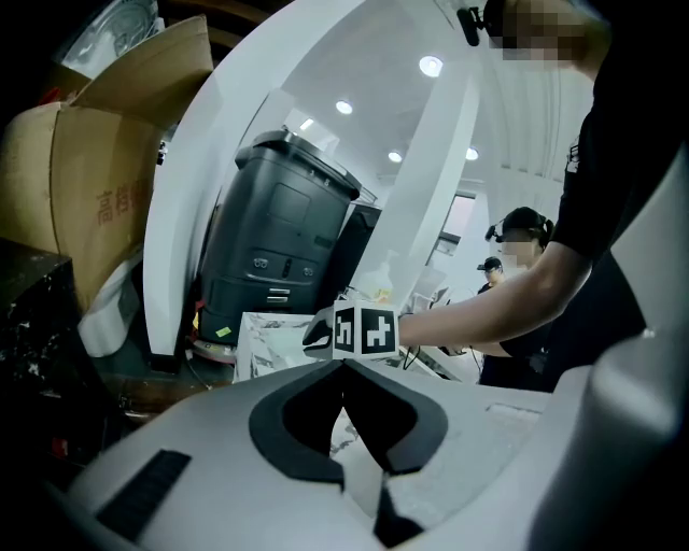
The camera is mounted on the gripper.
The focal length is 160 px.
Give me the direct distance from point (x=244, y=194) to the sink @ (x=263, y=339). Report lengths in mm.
508 millimeters
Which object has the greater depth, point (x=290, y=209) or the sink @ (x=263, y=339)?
Point (x=290, y=209)
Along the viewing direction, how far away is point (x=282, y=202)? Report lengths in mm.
559 millimeters
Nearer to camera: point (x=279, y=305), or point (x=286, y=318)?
Point (x=286, y=318)
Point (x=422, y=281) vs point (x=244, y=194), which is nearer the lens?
Point (x=244, y=194)
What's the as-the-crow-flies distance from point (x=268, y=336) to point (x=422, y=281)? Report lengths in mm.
1703 millimeters
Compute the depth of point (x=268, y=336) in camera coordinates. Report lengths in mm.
363 millimeters
